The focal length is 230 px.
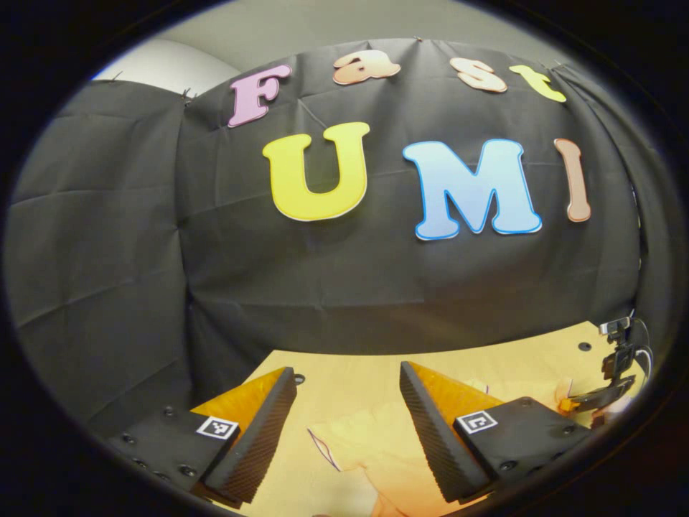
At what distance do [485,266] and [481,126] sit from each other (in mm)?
535

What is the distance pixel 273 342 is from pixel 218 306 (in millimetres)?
290

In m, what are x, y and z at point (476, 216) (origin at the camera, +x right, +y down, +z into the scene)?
(0.385, -0.141, 0.584)

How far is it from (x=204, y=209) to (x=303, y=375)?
32.31 inches

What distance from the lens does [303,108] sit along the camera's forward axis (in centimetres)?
71.6

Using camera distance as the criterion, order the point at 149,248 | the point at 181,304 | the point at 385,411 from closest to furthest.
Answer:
the point at 385,411 < the point at 149,248 < the point at 181,304

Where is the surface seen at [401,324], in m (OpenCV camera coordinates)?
(0.174, 0.229, 0.658)

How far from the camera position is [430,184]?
625 millimetres

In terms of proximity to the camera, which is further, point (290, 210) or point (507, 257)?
point (290, 210)

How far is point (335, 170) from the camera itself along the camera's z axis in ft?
2.298

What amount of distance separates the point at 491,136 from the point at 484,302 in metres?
0.619

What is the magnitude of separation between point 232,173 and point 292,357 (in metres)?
0.818

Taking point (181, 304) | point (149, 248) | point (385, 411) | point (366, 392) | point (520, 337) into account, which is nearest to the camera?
point (385, 411)

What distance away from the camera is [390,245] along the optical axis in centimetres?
66.1

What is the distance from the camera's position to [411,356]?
2.030 ft

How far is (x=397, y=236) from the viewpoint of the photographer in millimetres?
655

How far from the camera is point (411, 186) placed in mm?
638

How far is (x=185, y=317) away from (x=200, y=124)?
1.090m

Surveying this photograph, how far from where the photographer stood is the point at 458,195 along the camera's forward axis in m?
0.599

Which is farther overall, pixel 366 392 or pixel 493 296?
pixel 493 296

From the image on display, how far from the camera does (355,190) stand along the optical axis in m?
0.684

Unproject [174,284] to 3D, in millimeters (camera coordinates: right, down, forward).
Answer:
(-740, 126, 795)

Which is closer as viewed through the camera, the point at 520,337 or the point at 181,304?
the point at 520,337
